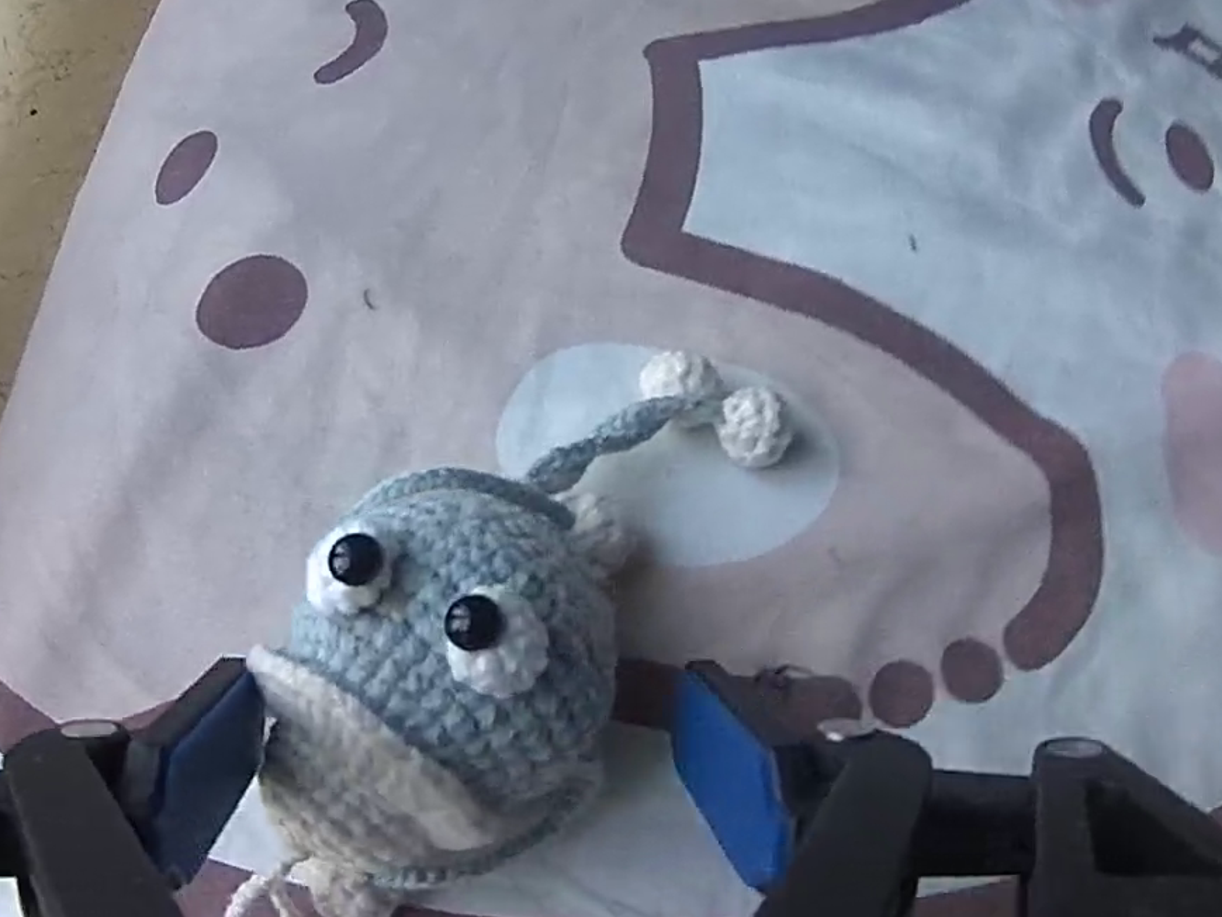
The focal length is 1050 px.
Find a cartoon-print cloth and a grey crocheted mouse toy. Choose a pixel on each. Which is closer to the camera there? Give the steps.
Cartoon-print cloth: at (1107, 158), depth ≈ 22.3 cm
Grey crocheted mouse toy: at (436, 685), depth ≈ 13.1 cm
Compare the depths: 13.1 < 22.3
Answer: grey crocheted mouse toy
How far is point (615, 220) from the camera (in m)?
0.226
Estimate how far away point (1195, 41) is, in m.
0.245
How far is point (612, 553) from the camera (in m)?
0.183
